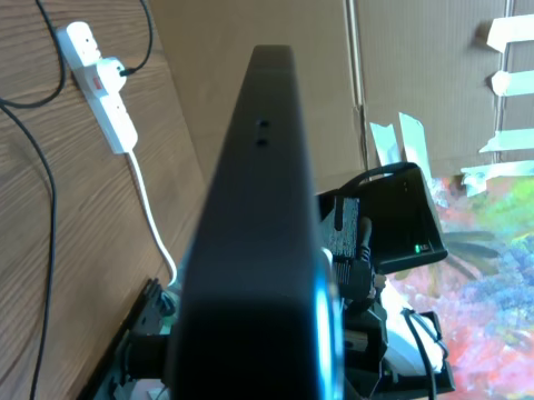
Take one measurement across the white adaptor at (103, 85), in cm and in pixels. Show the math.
Real span ≈ 6.4 cm
Edges: (85, 95), (121, 76)
Apparent span = √((121 − 85)² + (95 − 76)²) = 41 px
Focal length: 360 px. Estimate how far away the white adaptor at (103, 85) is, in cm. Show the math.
Distance from the camera = focal length × real span ÷ apparent span = 360 × 6.4 ÷ 41 = 56.2 cm
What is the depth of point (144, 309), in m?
0.61
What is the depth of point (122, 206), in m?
0.62
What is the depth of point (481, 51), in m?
0.77
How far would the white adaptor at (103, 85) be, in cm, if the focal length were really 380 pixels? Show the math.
Distance from the camera = focal length × real span ÷ apparent span = 380 × 6.4 ÷ 41 = 59.3 cm
